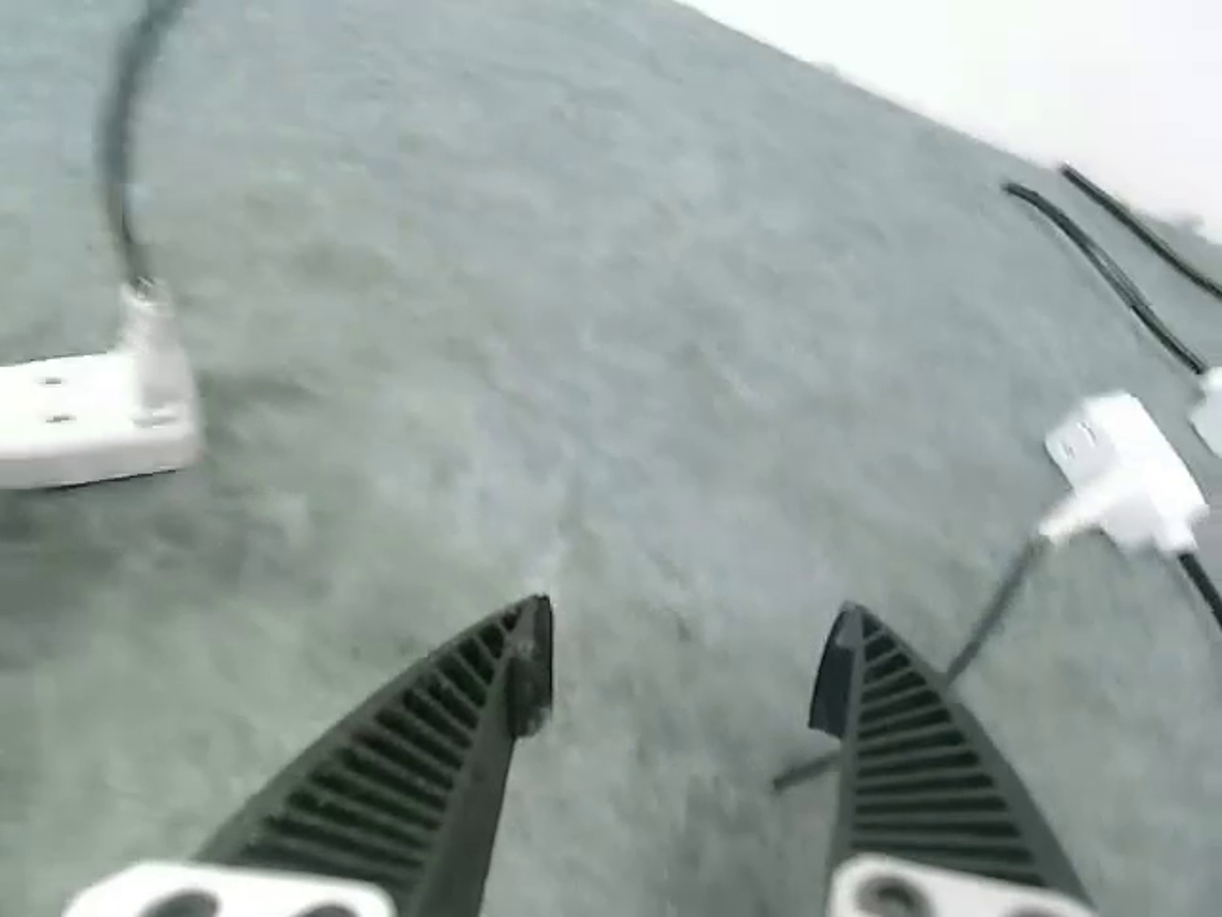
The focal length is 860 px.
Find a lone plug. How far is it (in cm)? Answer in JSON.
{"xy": [1121, 467], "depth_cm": 29.6}
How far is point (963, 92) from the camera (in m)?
0.400
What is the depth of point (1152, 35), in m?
0.357
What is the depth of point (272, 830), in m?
0.081
